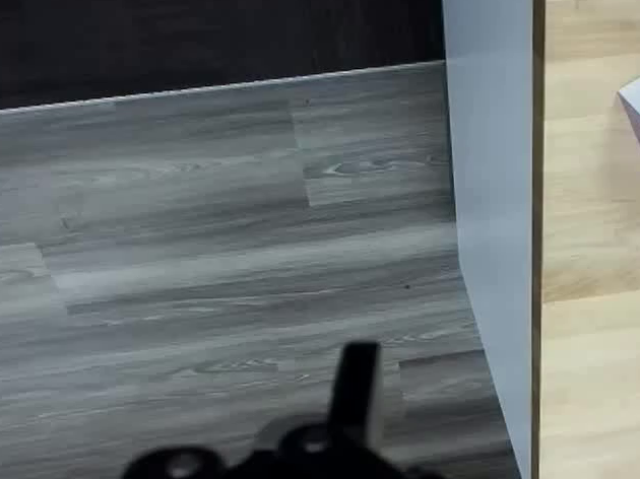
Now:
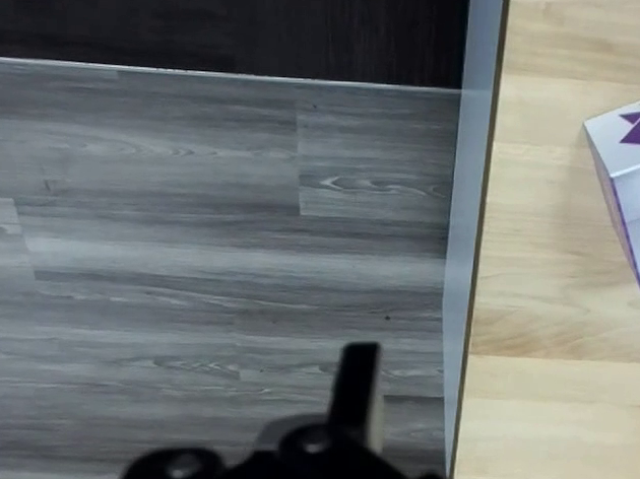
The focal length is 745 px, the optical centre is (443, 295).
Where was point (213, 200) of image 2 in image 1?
[225, 207]
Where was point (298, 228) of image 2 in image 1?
[310, 219]
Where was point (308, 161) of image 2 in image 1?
[309, 154]
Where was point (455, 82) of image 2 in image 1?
[437, 54]
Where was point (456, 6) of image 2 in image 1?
out of view
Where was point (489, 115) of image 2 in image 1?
[531, 97]
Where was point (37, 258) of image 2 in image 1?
[67, 294]
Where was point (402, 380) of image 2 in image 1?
[430, 341]
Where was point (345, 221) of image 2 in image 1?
[353, 204]
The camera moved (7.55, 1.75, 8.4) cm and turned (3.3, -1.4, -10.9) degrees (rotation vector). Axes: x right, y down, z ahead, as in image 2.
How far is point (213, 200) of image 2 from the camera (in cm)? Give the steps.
Same point in image 1: (225, 207)
Lens distortion: small
Corrected for the turn = (225, 207) rotated by (-3.3, 1.4, 10.9) degrees = (262, 213)
Parallax in x = 262 - 213 = 49 px
Pixels from centre = 262 - 443 = -181 px
Depth = (focal length × move right - pixels from centre × move ahead) / parallax = (745 × 7.55 - (-181) × 8.4) / 49 = (5624.75 - (-1520.4)) / 49 = 7145.15 / 49 = 145.8 cm
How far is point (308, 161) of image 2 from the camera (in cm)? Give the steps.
Same point in image 1: (309, 154)
Lens distortion: small
Corrected for the turn = (309, 154) rotated by (-3.3, 1.4, 10.9) degrees = (353, 178)
Parallax in x = 353 - 308 = 45 px
Pixels from centre = 353 - 443 = -90 px
Depth = (focal length × move right - pixels from centre × move ahead) / parallax = (745 × 7.55 - (-90) × 8.4) / 45 = (5624.75 - (-756)) / 45 = 6380.75 / 45 = 141.8 cm
